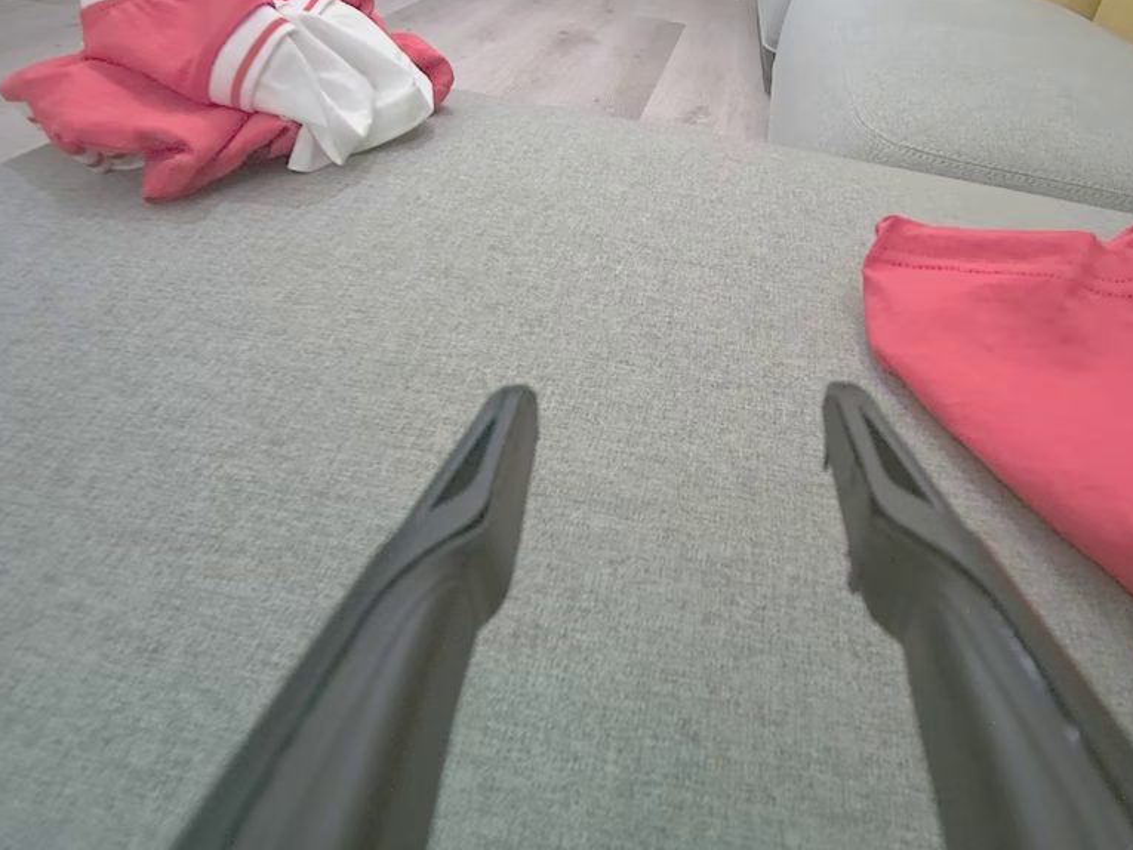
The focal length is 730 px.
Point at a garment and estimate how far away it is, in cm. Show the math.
Position in the image: (237, 67)
Edges: (25, 106), (376, 18)
Apparent size = sqrt((376 - 25)^2 + (106 - 18)^2) = 362 px
True size ≈ 14.8 cm
Distance = focal length * true size / apparent size = 730 * 14.8 / 362 = 29.8 cm
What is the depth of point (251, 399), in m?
0.199
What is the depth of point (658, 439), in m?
0.205
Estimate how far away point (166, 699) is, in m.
0.141
